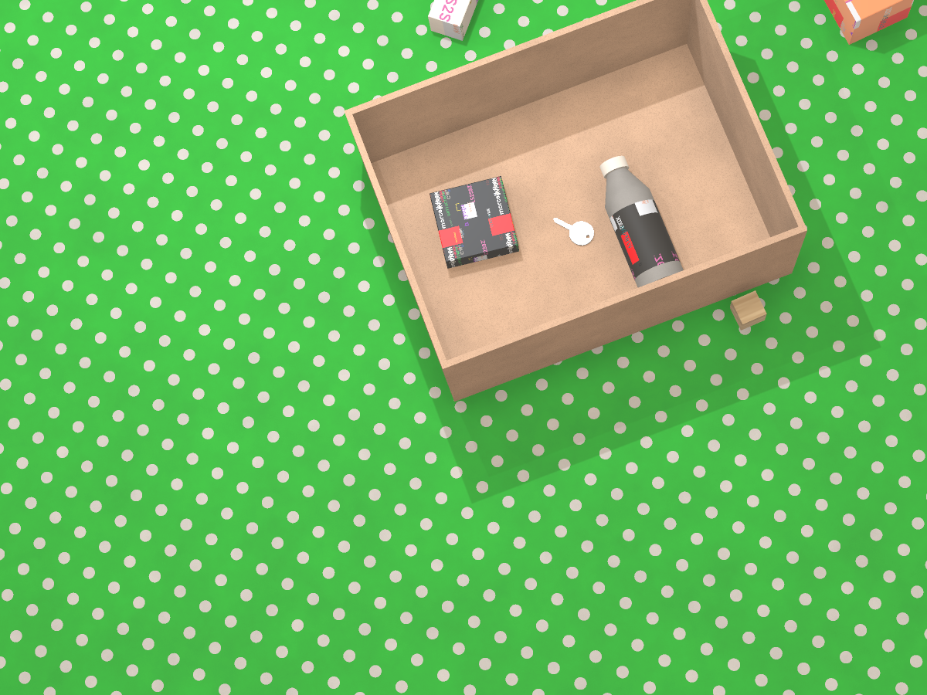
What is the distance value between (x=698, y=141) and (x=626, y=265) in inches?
6.51

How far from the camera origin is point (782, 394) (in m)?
2.18

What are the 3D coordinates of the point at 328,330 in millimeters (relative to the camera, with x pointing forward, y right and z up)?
(2230, -151, 19)

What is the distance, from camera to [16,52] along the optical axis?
2.33m

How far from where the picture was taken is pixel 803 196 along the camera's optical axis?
2.23 m

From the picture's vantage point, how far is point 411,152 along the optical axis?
2.27 m

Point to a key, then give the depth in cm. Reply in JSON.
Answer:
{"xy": [578, 232], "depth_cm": 223.0}

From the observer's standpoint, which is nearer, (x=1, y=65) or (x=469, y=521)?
(x=469, y=521)

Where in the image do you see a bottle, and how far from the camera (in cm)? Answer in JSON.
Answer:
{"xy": [638, 225], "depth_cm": 217.5}

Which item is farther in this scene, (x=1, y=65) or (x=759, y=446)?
(x=1, y=65)

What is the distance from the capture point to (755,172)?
2.16 meters

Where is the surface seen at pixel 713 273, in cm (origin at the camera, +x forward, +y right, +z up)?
(207.4, 26.0, 7.7)

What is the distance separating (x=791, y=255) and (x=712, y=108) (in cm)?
22.5

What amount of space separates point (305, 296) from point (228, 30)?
336 mm

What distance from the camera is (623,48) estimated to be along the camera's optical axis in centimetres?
221.3

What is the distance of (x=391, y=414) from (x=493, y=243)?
220 mm

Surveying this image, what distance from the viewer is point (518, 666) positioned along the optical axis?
2.13 meters

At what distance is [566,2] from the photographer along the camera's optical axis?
2298 millimetres
